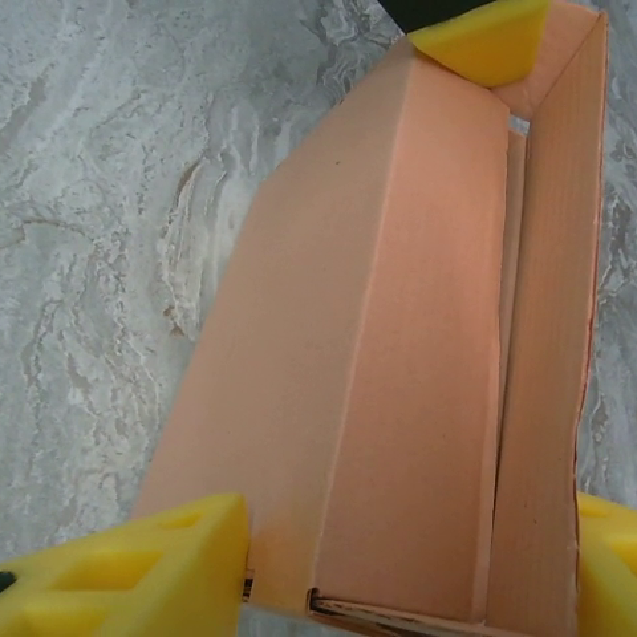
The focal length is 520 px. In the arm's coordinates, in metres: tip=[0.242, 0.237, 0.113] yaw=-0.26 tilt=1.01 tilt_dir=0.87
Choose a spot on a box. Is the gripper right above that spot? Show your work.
Box: pixel (385, 378)
Spot straight below the gripper: (383, 515)
Offset right in the picture ≈ -0.001 m
Offset up in the picture ≈ 0.024 m
Picture right, in the arm's axes = (cos(yaw), sin(yaw)) = (cos(-0.26), sin(-0.26)) = (0.966, -0.257)
Picture up, in the arm's axes = (-sin(yaw), cos(yaw)) = (0.257, 0.966)
Move = offset right × picture right + offset up × picture up = -0.001 × (0.966, -0.257) + 0.024 × (0.257, 0.966) = (0.005, 0.023) m
Target = tip + move = (0.242, 0.237) + (0.005, 0.023) = (0.247, 0.260) m
Length of the move = √(0.005² + 0.023²) = 0.024 m
Lined up (within 0.02 m)? 0.024 ≥ 0.02, so no
